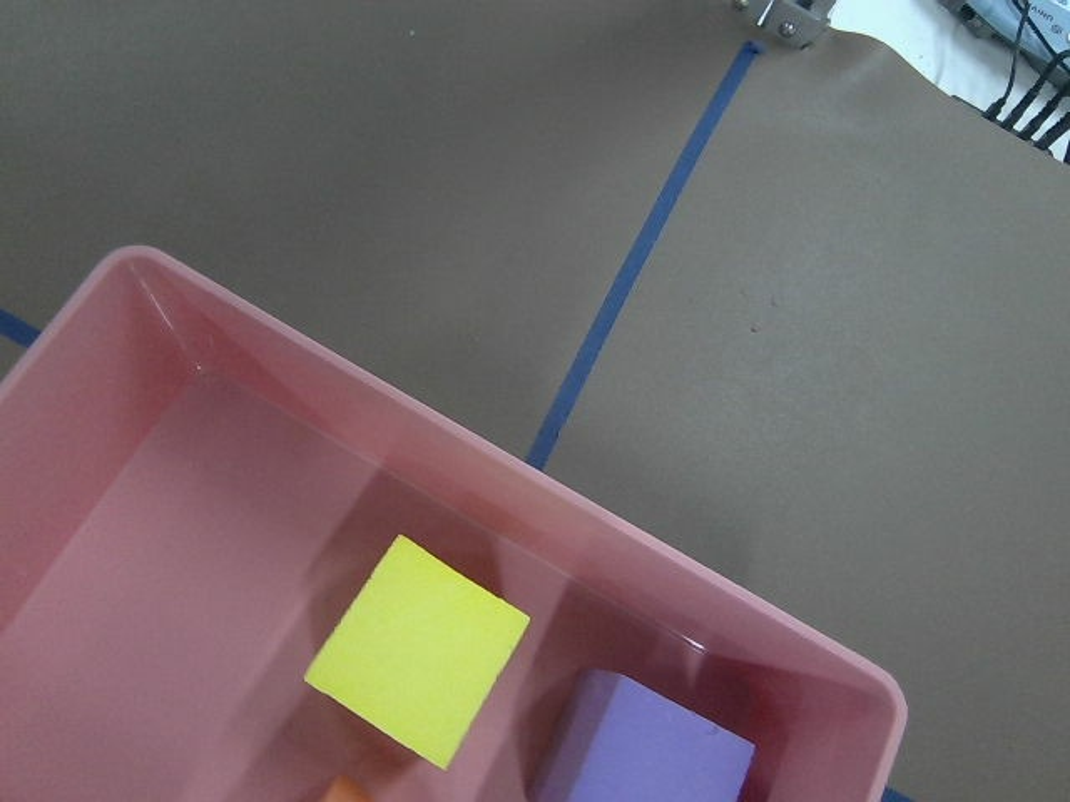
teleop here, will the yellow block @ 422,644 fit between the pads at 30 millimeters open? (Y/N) N
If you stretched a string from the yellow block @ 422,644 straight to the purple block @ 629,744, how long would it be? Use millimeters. I'd say 87 millimeters.
